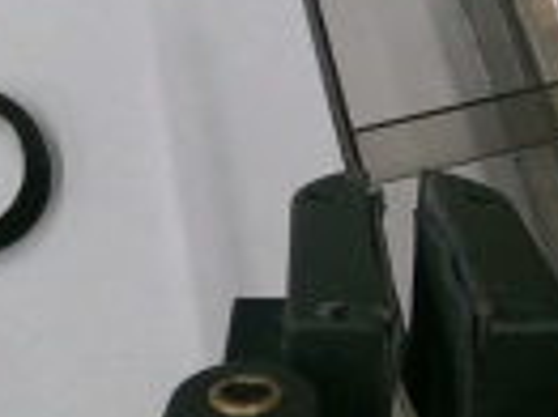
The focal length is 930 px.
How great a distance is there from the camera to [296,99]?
0.230m

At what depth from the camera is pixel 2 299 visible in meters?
0.221

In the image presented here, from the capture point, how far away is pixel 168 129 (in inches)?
9.15

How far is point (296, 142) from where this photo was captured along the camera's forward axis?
226mm

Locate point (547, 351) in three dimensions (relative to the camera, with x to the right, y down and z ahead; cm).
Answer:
(2.2, 1.1, 7.4)

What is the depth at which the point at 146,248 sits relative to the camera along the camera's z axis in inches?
8.67

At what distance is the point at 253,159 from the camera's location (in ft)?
0.739

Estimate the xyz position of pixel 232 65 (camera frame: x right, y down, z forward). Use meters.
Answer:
(-0.012, -0.037, 0.237)

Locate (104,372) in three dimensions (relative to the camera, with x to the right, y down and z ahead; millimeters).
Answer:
(-39, 37, 210)

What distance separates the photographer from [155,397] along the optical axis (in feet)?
0.674

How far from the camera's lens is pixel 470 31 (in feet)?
0.753

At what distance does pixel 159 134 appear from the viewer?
0.232 m
